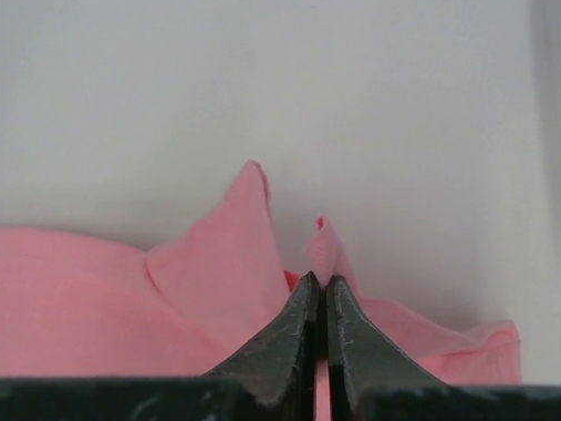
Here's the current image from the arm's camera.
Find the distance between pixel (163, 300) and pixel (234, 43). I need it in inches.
7.2 inches
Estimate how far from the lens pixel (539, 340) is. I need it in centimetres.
27.1 centimetres
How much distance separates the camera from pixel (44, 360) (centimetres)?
27.9 centimetres
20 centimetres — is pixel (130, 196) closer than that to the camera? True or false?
false
